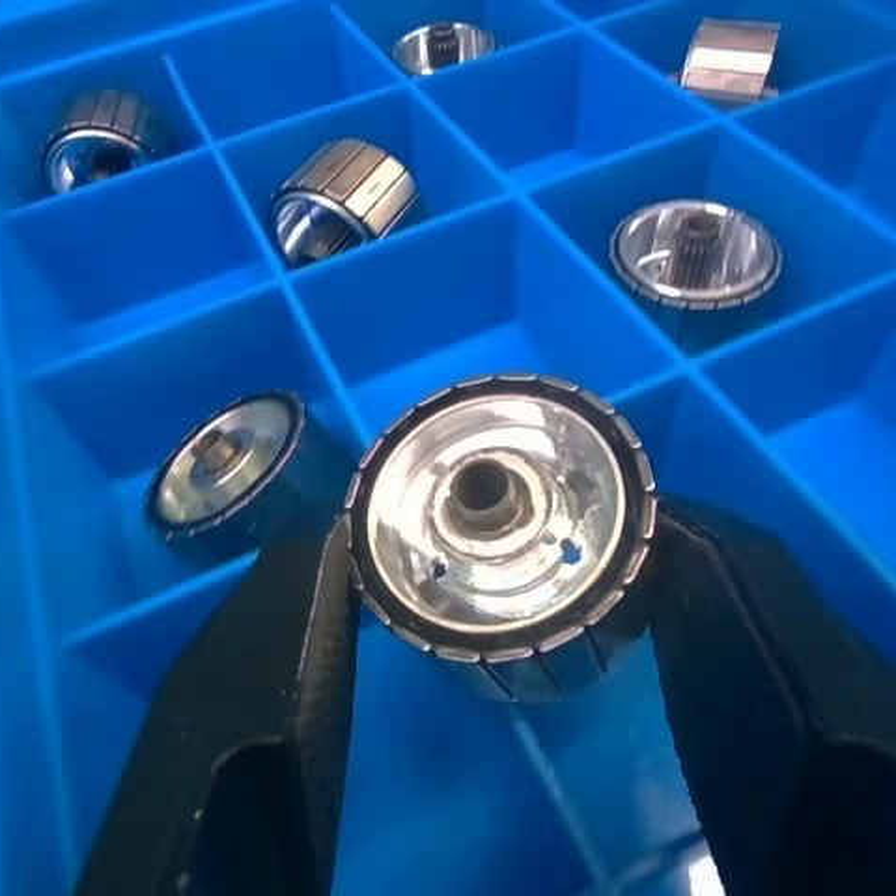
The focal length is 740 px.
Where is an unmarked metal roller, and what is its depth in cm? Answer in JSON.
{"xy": [501, 508], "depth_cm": 9.3}
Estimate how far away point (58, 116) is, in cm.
20.2
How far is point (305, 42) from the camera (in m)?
0.218
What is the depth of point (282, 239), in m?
0.174
